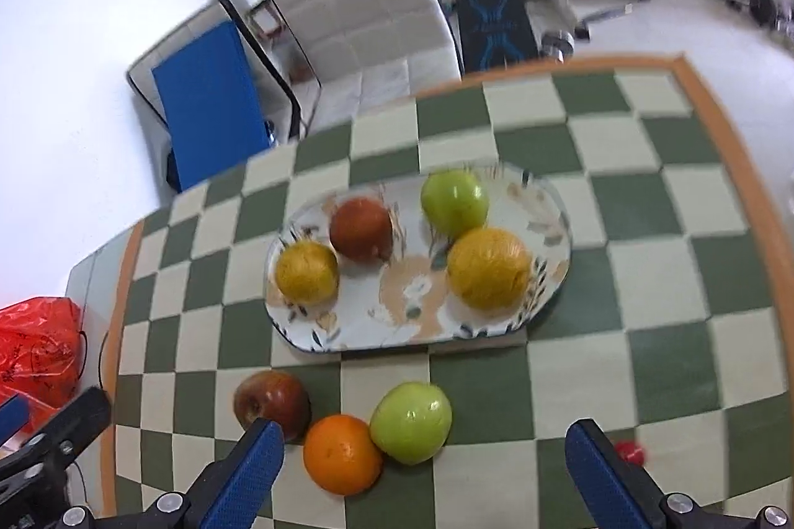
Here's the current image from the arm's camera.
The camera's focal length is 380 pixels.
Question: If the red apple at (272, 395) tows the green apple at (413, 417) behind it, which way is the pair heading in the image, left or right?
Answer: Left

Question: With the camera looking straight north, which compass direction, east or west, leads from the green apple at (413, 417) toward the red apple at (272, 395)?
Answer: West

